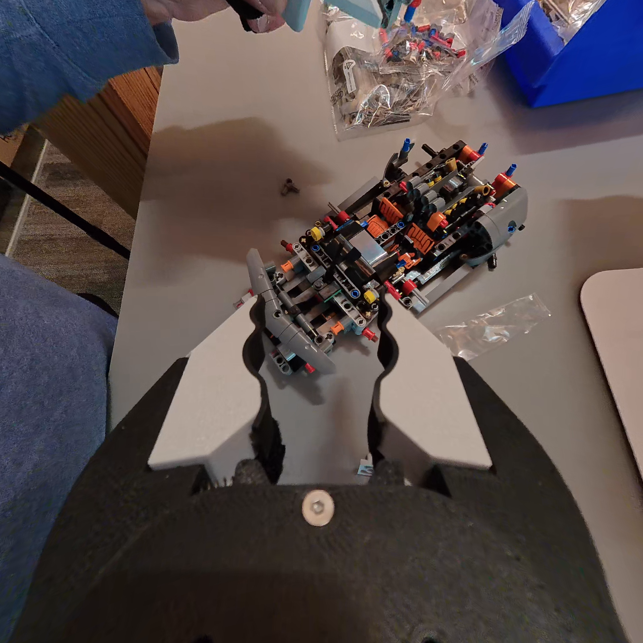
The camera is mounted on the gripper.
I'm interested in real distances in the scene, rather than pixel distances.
- What's the as-the-crow-flies distance from point (446,367) to point (371,93)? Reply in plain English.
- approx 12.2 inches
- What's the as-the-crow-flies distance from point (202,168) to point (248,618)? Reply in plain English.
- approx 13.0 inches
- What's the as-the-crow-flies distance from point (415,78) to point (1,551)? Reply in plain English.
- approx 19.0 inches
- Check whether the distance from the camera to point (248,618) exceeds 3 inches. Reply YES or NO.
- NO
- How far away from the viewer does point (1,551) sit? Reply in plain English.
- 5.7 inches or so.
- Is point (21,79) farther from the camera than point (446,367)? Reply YES or NO.
- YES
- Tell me the distance from the viewpoint to point (415,78). Reply in plain English.
- Roughly 11.1 inches from the viewpoint.
- how far away is point (202,168) from the camera in this shot
Reply in plain English.
- I'd estimate 10.9 inches.
